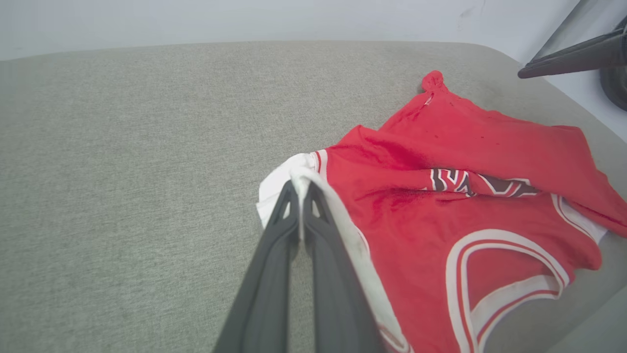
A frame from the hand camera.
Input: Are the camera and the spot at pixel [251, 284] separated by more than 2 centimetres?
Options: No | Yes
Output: Yes
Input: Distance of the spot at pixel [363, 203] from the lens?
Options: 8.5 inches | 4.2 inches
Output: 8.5 inches
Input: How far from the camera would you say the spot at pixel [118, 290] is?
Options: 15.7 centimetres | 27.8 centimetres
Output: 15.7 centimetres
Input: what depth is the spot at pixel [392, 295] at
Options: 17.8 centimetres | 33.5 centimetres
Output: 17.8 centimetres
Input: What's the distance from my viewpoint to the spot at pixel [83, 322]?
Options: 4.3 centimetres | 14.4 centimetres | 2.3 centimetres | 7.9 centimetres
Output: 14.4 centimetres
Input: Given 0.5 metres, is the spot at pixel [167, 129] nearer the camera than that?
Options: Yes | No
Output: Yes
